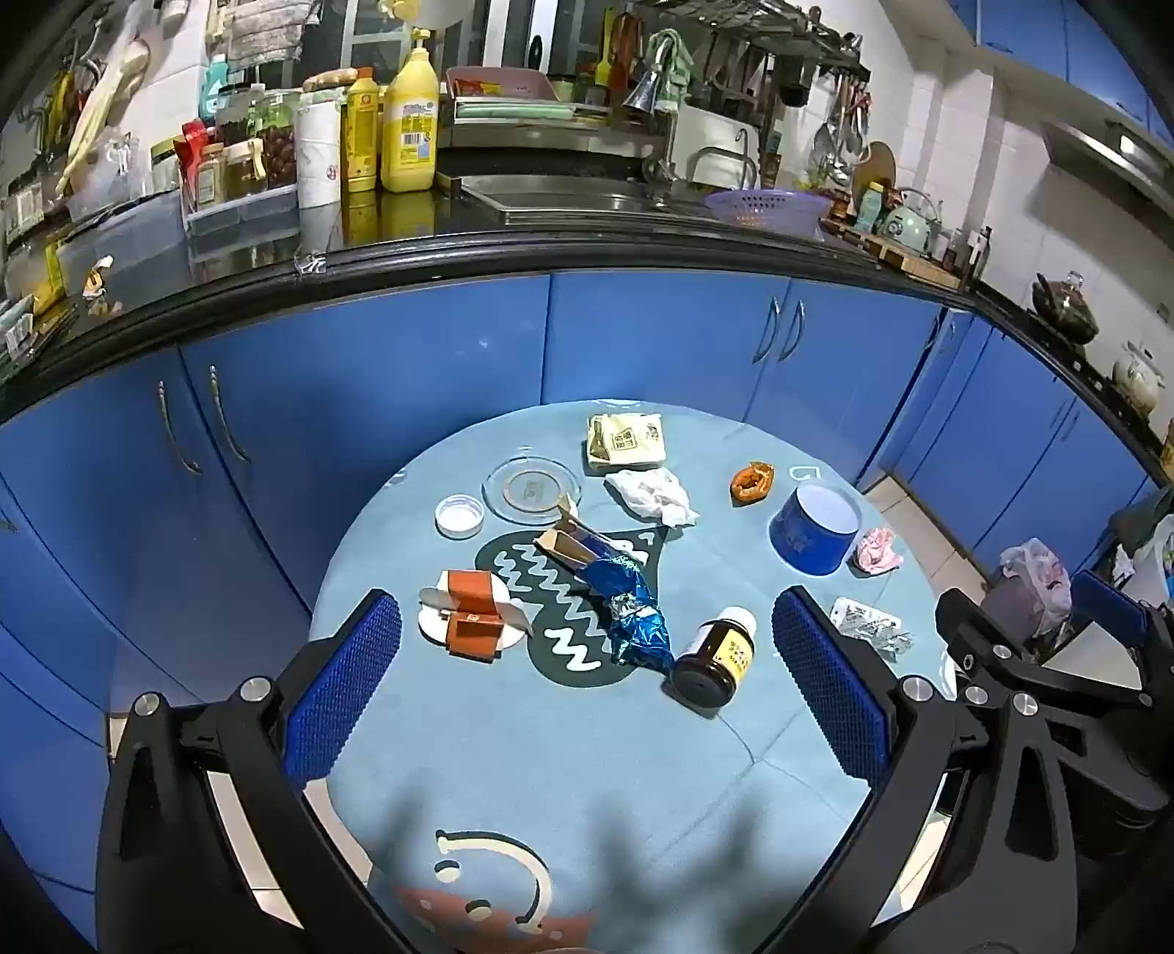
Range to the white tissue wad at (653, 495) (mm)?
383 millimetres
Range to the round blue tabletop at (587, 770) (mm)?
229 millimetres
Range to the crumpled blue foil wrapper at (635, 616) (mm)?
287 millimetres
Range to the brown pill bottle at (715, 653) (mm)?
254 millimetres
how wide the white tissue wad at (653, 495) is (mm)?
66 millimetres
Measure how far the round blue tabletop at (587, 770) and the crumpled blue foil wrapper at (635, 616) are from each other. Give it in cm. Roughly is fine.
11 centimetres
